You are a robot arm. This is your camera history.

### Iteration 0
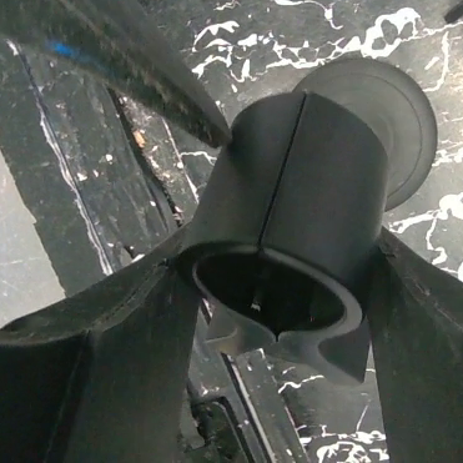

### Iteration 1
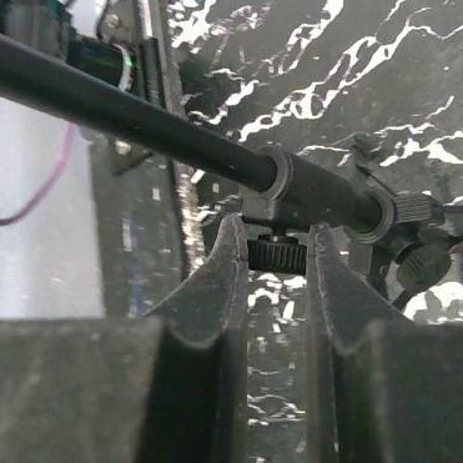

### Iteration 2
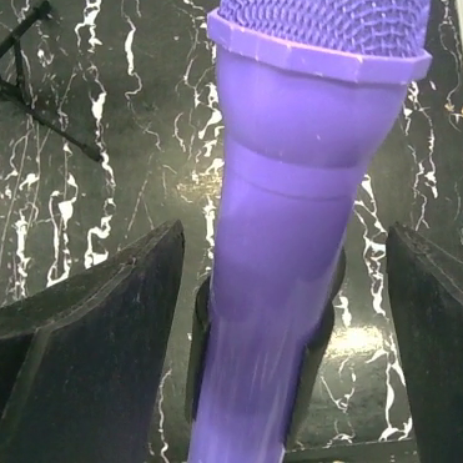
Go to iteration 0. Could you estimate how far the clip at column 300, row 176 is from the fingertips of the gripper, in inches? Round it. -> 2 inches

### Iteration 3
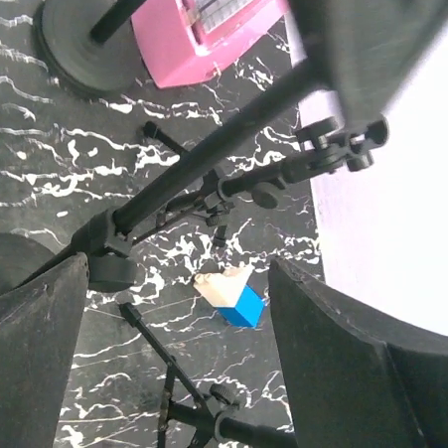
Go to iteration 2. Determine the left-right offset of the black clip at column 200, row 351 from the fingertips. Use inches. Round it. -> left by 1 inch
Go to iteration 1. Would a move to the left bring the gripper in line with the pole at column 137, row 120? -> yes
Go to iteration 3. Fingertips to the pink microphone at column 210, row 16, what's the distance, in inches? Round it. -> 13 inches
